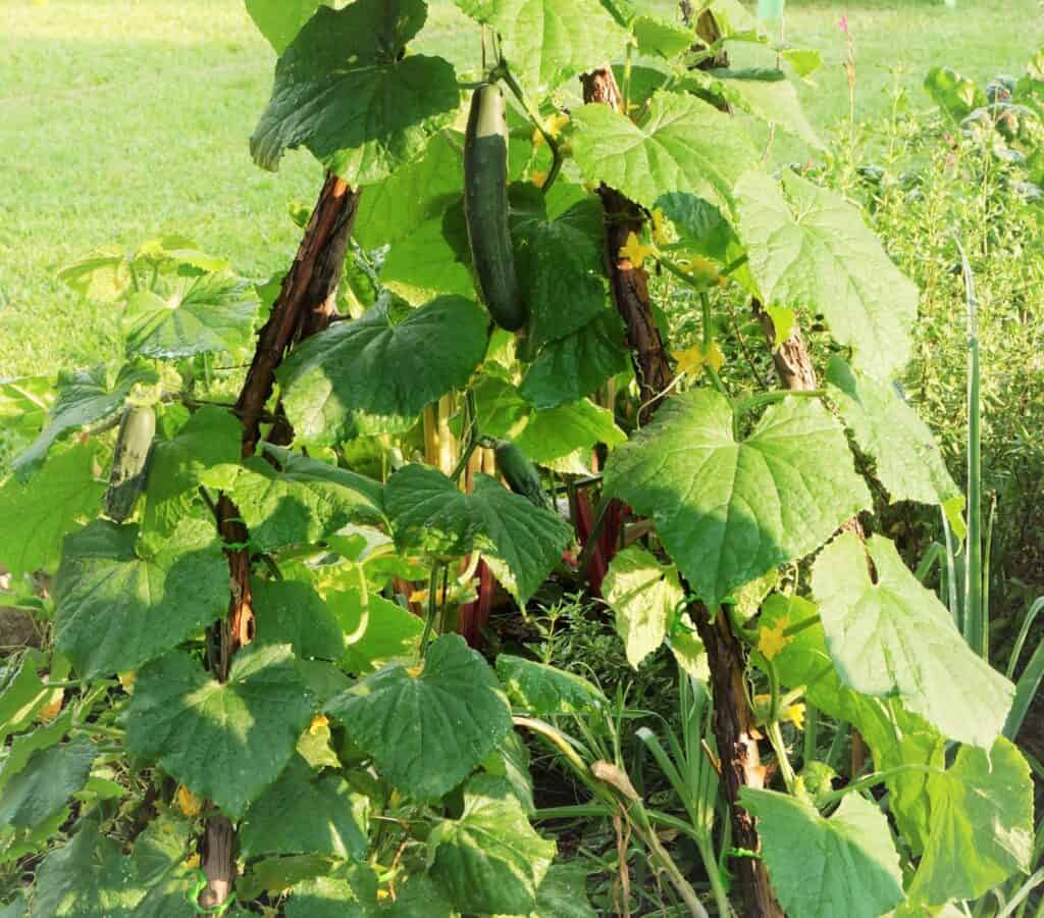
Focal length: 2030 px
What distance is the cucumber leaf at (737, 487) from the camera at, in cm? 166 centimetres.
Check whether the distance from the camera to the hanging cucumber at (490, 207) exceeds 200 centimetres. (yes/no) No.
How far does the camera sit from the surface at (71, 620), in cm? 176 centimetres.
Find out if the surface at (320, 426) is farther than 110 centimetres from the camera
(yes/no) Yes.
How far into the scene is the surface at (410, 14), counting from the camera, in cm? 172 centimetres.
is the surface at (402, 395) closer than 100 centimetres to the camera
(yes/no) No.
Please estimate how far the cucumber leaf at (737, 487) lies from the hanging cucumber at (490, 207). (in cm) 32 centimetres.
